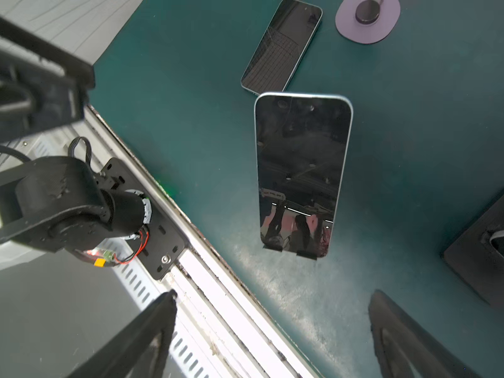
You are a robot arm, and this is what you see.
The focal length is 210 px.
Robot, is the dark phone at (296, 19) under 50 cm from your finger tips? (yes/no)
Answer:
Yes
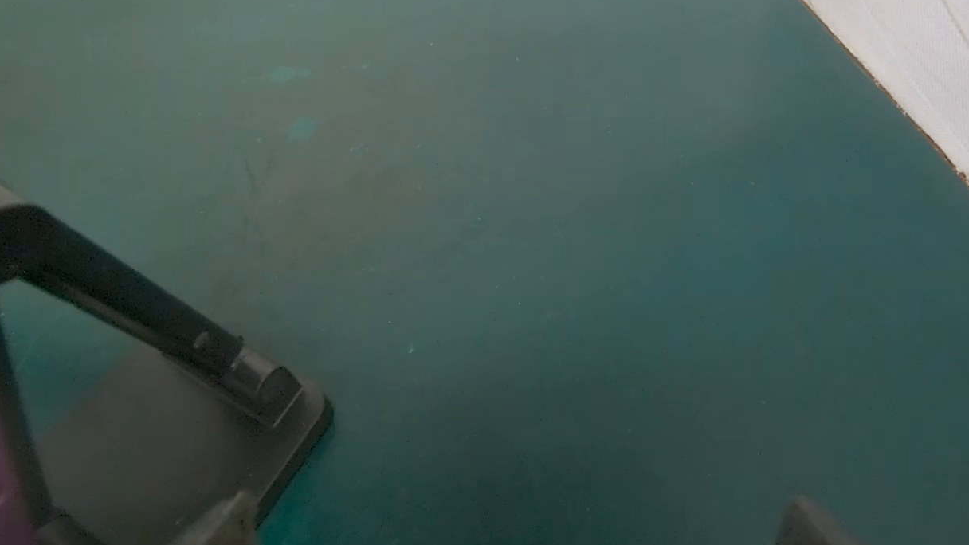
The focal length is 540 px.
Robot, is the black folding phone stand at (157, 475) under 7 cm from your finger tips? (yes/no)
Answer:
No
